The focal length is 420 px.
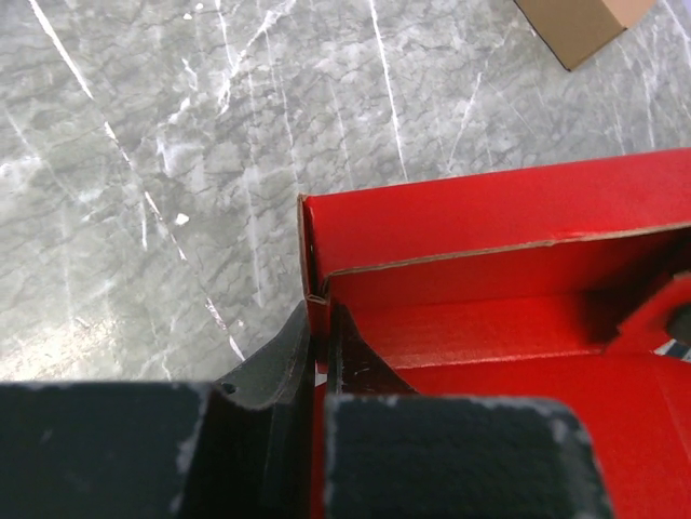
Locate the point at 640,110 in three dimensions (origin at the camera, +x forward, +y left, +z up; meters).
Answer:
(0.391, -0.277, 0.141)

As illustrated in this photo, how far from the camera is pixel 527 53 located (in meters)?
0.346

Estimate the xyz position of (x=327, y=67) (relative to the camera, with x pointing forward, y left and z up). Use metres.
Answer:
(0.269, 0.010, 0.124)

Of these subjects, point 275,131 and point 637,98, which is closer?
point 275,131

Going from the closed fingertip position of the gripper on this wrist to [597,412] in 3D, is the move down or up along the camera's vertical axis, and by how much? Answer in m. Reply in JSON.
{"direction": "down", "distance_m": 0.037}

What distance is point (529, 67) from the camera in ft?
1.126

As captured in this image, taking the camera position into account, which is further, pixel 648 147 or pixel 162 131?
pixel 648 147

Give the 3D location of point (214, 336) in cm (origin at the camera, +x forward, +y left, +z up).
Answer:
(21.0, 6.5, -3.7)

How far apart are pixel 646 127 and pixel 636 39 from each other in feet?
0.320

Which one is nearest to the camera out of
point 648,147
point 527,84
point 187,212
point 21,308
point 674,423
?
point 674,423

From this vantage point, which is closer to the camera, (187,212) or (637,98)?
(187,212)

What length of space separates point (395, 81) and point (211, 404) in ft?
0.948

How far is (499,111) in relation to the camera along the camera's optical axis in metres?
0.319

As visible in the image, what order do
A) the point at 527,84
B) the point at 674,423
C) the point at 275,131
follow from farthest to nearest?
the point at 527,84 → the point at 275,131 → the point at 674,423

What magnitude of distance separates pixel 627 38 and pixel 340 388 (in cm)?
49.5

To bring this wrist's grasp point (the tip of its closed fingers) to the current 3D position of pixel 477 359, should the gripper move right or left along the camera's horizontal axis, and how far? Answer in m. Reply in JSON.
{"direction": "right", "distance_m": 0.055}

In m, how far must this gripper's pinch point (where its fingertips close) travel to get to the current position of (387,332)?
0.025

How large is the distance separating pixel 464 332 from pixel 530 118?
0.805ft

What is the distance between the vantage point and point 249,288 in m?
0.222

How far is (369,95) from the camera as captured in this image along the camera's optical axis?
10.89 inches

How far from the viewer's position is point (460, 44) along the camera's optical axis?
318 millimetres

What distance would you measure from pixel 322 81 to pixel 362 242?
0.683 ft

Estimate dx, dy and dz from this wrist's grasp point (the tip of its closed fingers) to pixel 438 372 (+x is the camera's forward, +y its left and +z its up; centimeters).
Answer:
(0.6, -4.1, -2.3)

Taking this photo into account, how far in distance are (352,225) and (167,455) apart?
6.6 centimetres

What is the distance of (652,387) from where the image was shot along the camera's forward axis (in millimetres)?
153

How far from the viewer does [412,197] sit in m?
0.096

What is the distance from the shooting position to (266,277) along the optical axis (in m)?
0.226
